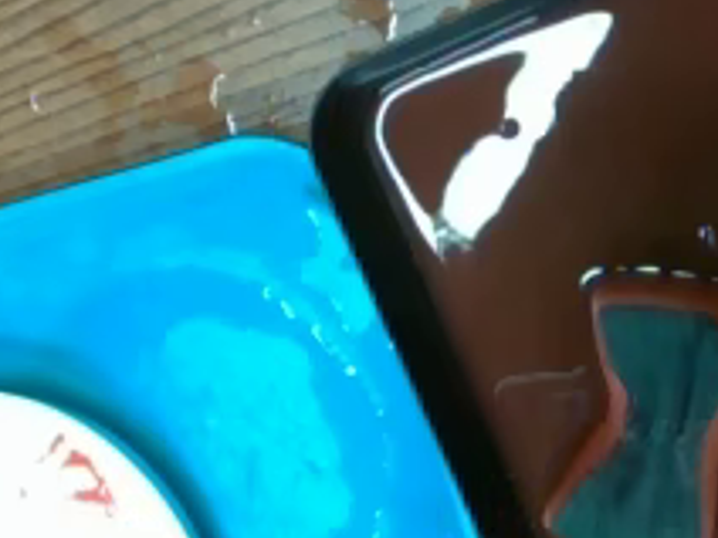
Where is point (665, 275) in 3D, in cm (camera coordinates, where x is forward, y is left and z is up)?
(36.0, -9.9, -0.2)

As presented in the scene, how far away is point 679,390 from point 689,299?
1.13 inches

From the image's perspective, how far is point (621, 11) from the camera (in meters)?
0.347

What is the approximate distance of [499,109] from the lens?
365 millimetres

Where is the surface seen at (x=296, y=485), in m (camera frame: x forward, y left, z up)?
(0.421, 0.024, -0.082)

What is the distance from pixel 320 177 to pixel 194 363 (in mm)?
94

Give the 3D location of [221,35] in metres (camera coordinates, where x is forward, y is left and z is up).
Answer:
(0.394, 0.050, 0.085)

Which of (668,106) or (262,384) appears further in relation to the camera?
(262,384)

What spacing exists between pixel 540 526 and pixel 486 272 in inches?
3.69

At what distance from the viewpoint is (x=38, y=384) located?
1.459 feet

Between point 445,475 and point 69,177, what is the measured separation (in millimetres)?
182

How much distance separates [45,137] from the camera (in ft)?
1.389

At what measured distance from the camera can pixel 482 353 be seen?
1.262ft

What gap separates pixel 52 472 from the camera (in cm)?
44.6

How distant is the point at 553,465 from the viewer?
1.270ft

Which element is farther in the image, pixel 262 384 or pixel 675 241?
pixel 262 384

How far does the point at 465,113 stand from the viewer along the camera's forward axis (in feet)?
1.206

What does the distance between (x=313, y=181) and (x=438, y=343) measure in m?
0.072

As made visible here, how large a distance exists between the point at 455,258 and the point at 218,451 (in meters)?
0.124

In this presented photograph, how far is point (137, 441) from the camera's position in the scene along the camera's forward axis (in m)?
0.437
